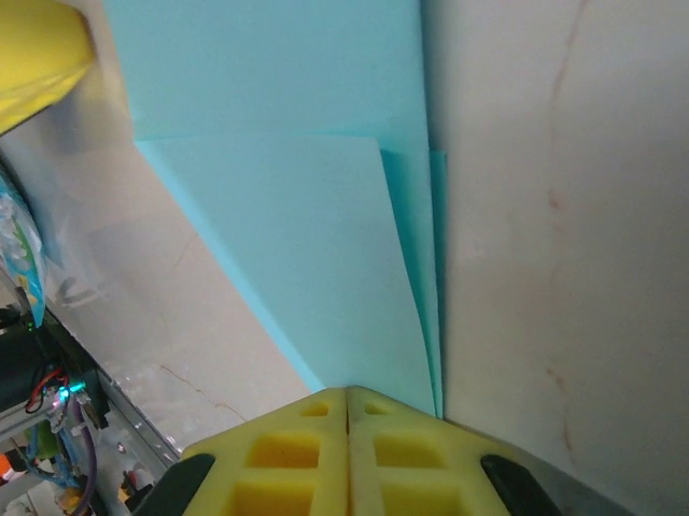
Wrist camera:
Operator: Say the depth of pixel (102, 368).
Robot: 29.5 cm.
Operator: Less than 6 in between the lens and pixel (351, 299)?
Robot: Yep.
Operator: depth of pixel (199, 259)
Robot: 12.4 cm.
